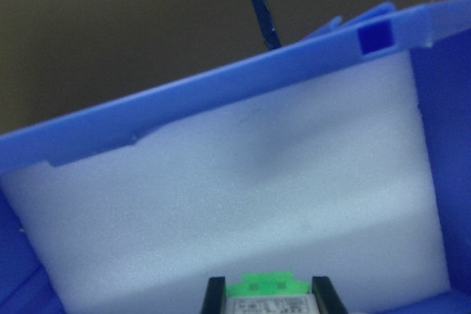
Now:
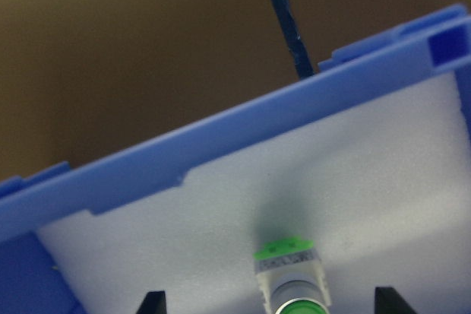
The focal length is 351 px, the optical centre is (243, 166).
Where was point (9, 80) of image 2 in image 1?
out of view
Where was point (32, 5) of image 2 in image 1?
out of view
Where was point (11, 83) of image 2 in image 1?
out of view
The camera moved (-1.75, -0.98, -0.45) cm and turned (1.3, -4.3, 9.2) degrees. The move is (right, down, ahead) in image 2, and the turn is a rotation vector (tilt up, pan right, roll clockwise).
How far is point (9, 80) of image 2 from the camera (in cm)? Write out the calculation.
Match in image 1: out of view, so can't triangulate
Depth ≈ 25.2 cm
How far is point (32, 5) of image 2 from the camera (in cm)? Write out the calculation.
Match in image 1: out of view, so can't triangulate
Depth ≈ 24.1 cm
